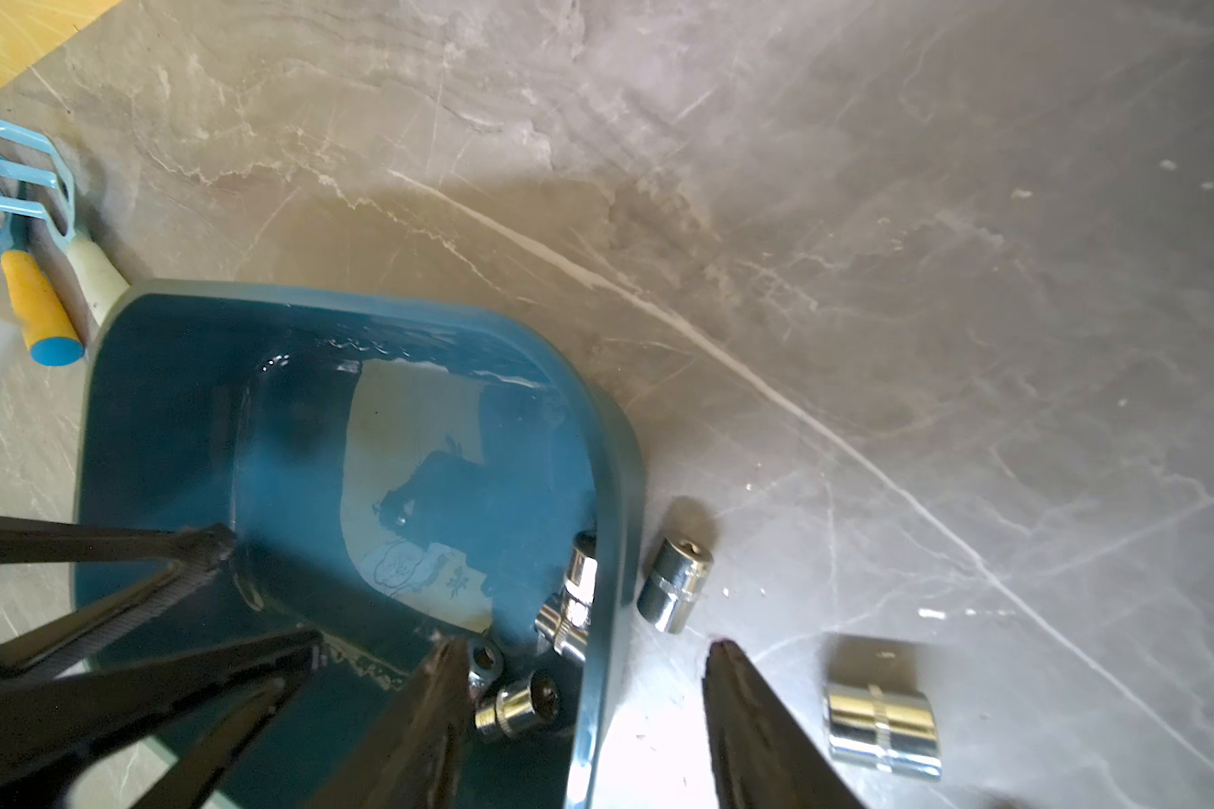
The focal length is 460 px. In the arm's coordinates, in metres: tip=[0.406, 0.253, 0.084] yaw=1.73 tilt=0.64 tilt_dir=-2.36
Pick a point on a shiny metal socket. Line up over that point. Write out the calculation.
Shiny metal socket: at (683, 562)
Spot straight below the gripper: (594, 644)
Offset right in the picture ~ 0.011 m
Offset up in the picture ~ 0.006 m
Picture right, in the arm's axes = (cos(yaw), sin(yaw)) = (cos(1.73), sin(1.73)) = (-0.159, 0.987)
Picture up, in the arm's axes = (-sin(yaw), cos(yaw)) = (-0.987, -0.159)
Move = offset right * picture right + offset up * picture up = 0.011 * (-0.159, 0.987) + 0.006 * (-0.987, -0.159) = (-0.008, 0.010) m
New position = tip + move = (0.406, 0.253) + (-0.008, 0.010) = (0.398, 0.263) m
Distance to move = sqrt((-0.008)**2 + 0.010**2) = 0.013 m
Lined up before the move (within 0.02 m)? 0.013 < 0.02, so yes
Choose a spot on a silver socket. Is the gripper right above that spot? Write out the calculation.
Silver socket: at (521, 709)
Spot straight below the gripper: (594, 644)
Offset right in the picture ~ -0.050 m
Offset up in the picture ~ -0.052 m
Picture right, in the arm's axes = (cos(yaw), sin(yaw)) = (cos(1.73), sin(1.73)) = (-0.159, 0.987)
Picture up, in the arm's axes = (-sin(yaw), cos(yaw)) = (-0.987, -0.159)
Move = offset right * picture right + offset up * picture up = -0.050 * (-0.159, 0.987) + (-0.052) * (-0.987, -0.159) = (0.059, -0.041) m
New position = tip + move = (0.406, 0.253) + (0.059, -0.041) = (0.465, 0.212) m
Distance to move = sqrt(0.059**2 + (-0.041)**2) = 0.072 m
Lined up (within 0.02 m)? 0.072 >= 0.02, so no
